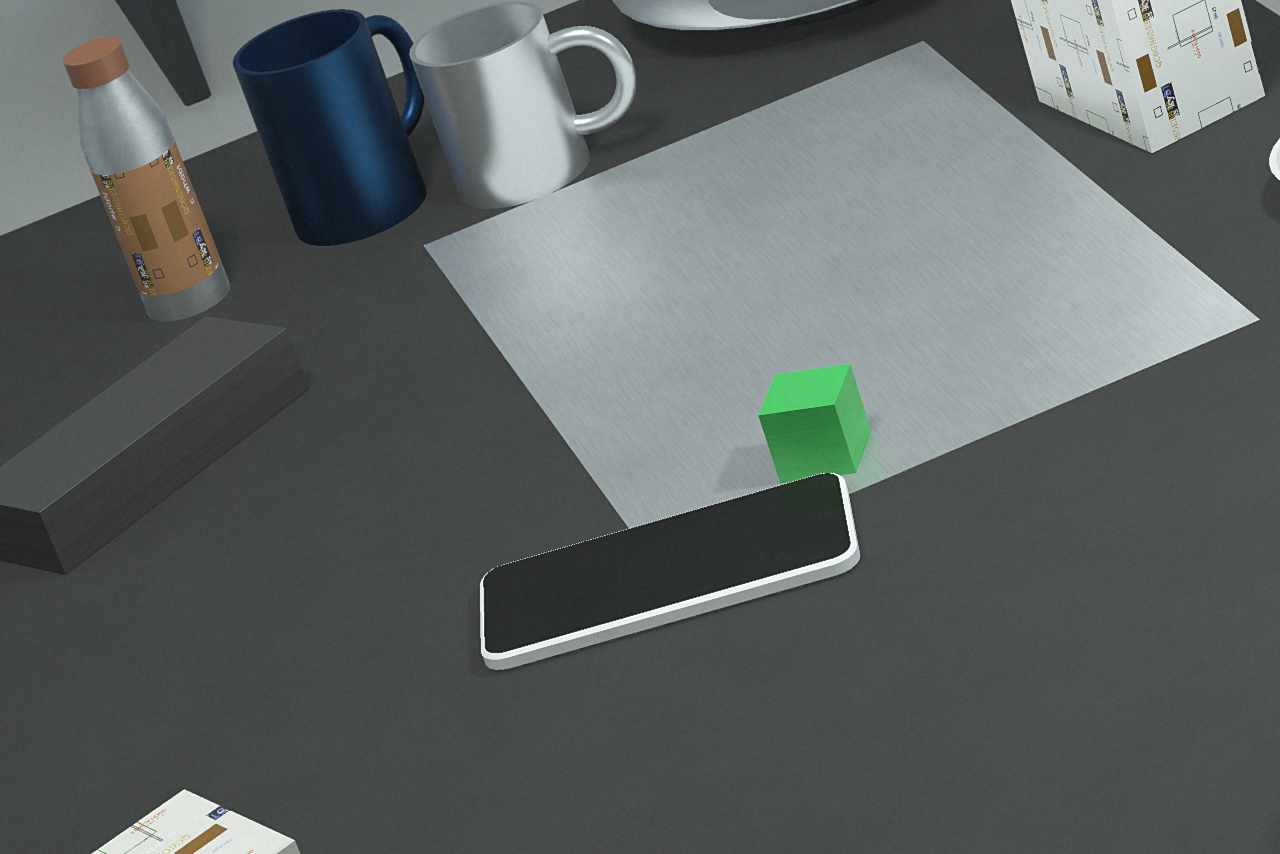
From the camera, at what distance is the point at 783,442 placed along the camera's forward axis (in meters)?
1.729

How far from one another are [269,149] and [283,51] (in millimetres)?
58

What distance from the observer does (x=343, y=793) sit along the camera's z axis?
1.626 metres

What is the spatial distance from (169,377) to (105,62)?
18.1cm

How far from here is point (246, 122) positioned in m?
4.881

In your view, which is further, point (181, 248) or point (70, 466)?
point (181, 248)

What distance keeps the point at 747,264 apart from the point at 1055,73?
0.572 ft

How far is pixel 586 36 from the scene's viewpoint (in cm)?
205.7

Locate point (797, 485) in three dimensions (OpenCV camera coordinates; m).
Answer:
(0.065, 0.024, 1.716)

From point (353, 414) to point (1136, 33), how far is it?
39.7 cm

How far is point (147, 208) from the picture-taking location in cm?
204.5

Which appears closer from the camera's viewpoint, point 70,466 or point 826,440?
point 826,440

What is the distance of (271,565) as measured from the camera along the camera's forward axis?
181.3cm

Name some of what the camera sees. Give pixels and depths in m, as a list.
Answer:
- mug (335,123): 2.065 m
- block (143,440): 1.887 m

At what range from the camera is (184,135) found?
16.089ft

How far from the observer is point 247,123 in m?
4.877

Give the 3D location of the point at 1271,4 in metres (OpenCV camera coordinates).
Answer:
(0.653, -0.437, 4.310)

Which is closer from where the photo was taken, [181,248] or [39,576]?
[39,576]
